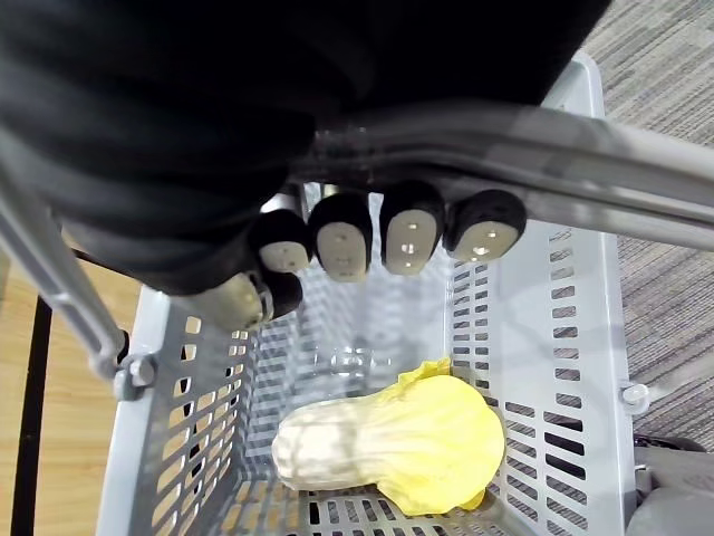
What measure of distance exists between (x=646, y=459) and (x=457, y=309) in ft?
0.618

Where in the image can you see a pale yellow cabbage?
(391,446)

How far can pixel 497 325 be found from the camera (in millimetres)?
279

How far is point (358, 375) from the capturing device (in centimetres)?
34.5

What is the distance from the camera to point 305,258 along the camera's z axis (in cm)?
9.6

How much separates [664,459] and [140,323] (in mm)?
270

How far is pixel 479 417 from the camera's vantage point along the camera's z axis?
0.260 metres

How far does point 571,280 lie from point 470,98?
18.5cm

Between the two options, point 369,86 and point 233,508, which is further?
point 233,508

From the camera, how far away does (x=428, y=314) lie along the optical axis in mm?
360

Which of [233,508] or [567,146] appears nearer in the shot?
[567,146]

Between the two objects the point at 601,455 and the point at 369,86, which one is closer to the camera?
the point at 369,86

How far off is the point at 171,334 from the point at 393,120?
14.1 centimetres

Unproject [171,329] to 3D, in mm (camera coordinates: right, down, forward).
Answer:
(-83, 23, 158)

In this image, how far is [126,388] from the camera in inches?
5.53

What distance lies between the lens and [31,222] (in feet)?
0.233

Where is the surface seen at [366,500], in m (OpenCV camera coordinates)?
(0.014, 0.174, 0.266)

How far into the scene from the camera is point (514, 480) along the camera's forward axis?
243 mm
